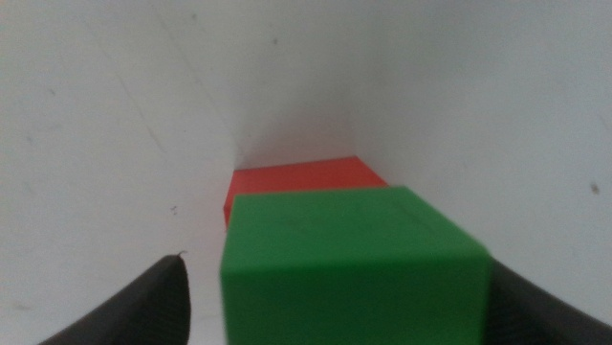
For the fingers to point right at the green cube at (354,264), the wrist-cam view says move up.
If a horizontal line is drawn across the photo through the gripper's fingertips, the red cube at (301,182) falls above it.
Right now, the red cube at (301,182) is 5 cm from the gripper tips.
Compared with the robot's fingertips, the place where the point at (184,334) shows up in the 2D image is lower.
